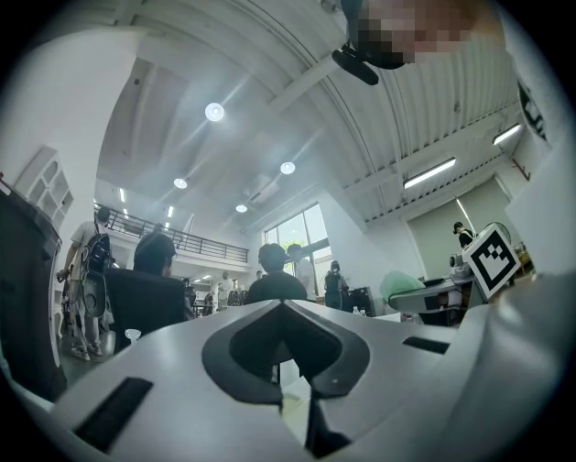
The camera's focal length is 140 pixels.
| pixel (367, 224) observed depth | 3.91 metres |
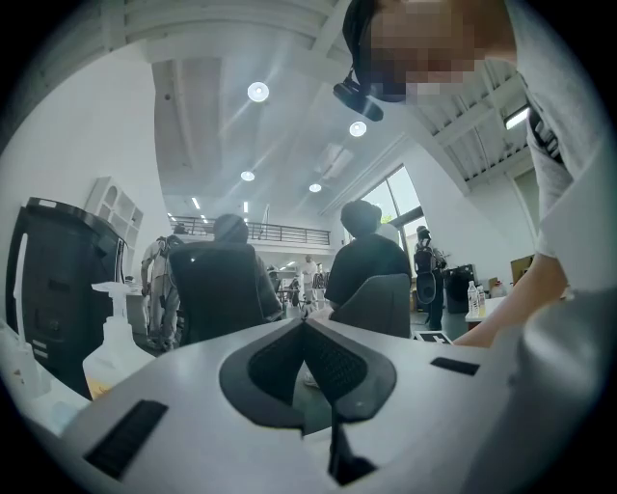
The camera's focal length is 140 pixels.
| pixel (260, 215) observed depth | 7.45 metres |
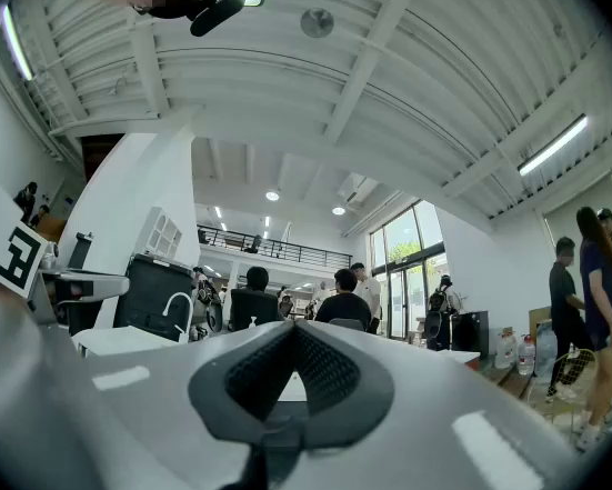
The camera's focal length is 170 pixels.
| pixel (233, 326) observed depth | 1.47 metres |
